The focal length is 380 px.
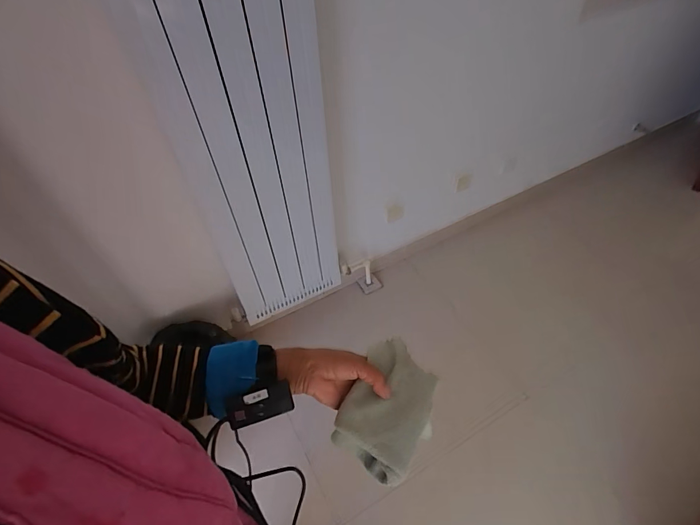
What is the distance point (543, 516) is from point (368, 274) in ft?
3.611

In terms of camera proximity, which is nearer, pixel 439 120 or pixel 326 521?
pixel 326 521

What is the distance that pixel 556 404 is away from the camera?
5.150 ft

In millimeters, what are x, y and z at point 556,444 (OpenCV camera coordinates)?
(816, 719, 1490)

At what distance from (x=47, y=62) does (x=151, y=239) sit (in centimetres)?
55.1

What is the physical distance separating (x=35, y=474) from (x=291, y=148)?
1.171 m

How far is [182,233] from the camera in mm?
1237

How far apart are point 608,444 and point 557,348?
0.383 m

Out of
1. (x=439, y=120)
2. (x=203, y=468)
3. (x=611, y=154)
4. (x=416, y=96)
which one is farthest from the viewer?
(x=611, y=154)

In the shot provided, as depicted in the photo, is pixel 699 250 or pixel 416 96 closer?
pixel 416 96

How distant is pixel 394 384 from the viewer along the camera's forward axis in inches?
18.47

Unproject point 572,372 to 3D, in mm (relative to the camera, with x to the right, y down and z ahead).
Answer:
(947, 468, 1600)

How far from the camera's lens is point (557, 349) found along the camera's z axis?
161.4cm

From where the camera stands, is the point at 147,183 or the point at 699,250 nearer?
the point at 147,183

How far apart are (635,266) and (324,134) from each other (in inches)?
61.00

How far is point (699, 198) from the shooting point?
1895 millimetres

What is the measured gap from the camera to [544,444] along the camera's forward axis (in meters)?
1.492

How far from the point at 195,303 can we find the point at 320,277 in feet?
1.522

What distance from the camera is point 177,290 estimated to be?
132.9 cm

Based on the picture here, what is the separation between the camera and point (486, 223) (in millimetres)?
1895

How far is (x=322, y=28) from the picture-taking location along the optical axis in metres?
0.843

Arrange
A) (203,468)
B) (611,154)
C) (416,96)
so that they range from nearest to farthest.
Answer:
1. (203,468)
2. (416,96)
3. (611,154)

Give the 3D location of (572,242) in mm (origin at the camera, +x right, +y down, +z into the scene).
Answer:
(1023, -93, 1732)
